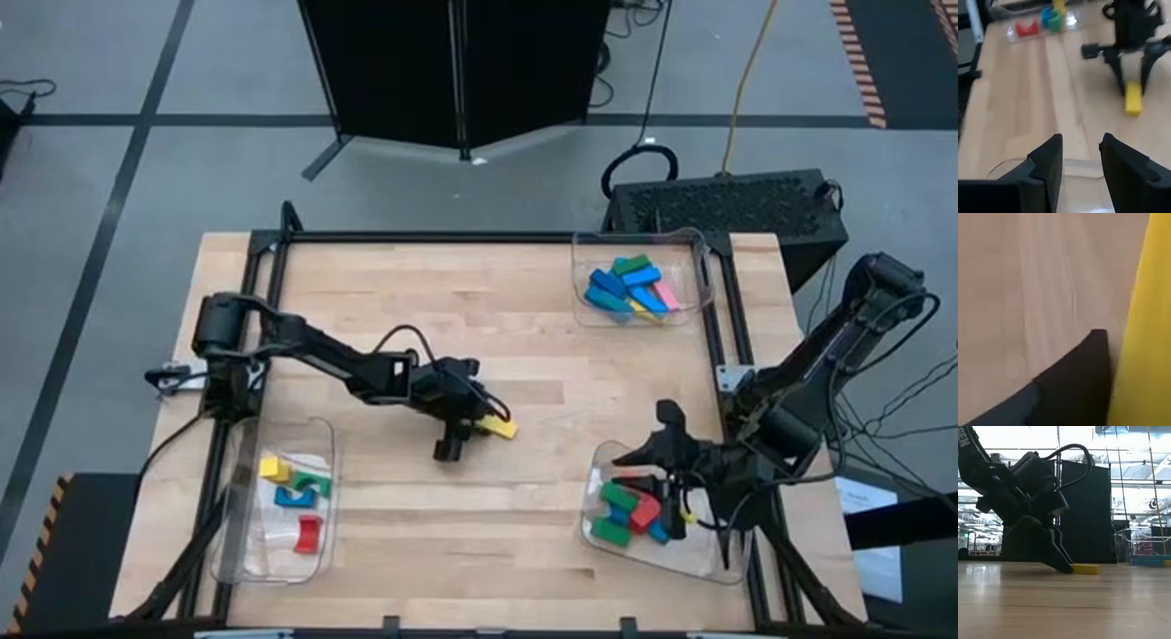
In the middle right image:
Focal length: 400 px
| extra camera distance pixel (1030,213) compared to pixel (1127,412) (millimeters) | 39 |
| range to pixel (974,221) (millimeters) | 128 |
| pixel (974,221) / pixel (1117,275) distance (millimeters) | 48 |
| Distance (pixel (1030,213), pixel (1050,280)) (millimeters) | 24 |
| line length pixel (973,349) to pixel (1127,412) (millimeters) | 48 |
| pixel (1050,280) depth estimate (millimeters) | 117 |
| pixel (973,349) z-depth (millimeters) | 114 |
